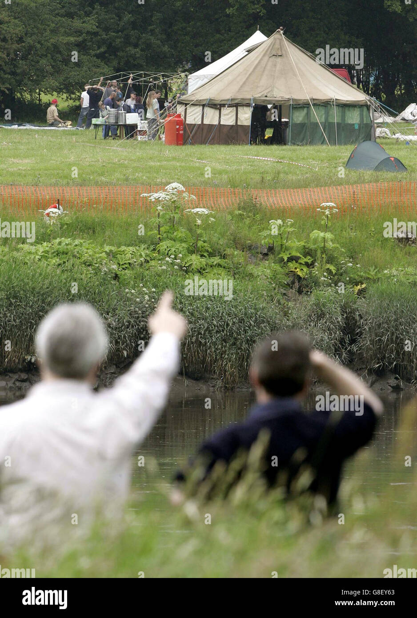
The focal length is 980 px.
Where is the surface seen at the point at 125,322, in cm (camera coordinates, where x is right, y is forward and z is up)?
(-137, 1616, -22)

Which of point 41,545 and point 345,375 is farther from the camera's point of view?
point 345,375

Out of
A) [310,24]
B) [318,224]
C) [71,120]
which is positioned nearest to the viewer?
[318,224]

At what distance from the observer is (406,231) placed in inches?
788

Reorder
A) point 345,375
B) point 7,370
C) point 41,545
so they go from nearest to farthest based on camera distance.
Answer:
point 41,545 → point 345,375 → point 7,370

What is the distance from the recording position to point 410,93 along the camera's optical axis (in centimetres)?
6669

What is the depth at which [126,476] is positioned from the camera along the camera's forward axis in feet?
12.4

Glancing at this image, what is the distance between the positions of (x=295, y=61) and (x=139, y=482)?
28698 mm

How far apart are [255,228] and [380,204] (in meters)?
3.08

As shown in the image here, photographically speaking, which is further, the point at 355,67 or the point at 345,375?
the point at 355,67

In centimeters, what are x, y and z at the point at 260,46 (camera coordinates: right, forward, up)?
(195, 3650, 981)

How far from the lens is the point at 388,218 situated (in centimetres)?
2034

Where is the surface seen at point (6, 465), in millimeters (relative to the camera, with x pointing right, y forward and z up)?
(-745, 3604, -576)

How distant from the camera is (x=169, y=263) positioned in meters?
17.7

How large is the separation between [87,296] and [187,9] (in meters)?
48.6

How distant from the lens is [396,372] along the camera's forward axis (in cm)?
1667

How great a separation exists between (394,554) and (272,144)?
2870 cm

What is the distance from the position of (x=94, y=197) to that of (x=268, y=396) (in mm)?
16642

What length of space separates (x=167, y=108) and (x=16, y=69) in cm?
1630

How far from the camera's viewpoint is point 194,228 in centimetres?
1897

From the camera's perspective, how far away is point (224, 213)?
19.9m

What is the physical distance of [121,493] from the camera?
12.3 ft

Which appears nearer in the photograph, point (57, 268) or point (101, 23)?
point (57, 268)
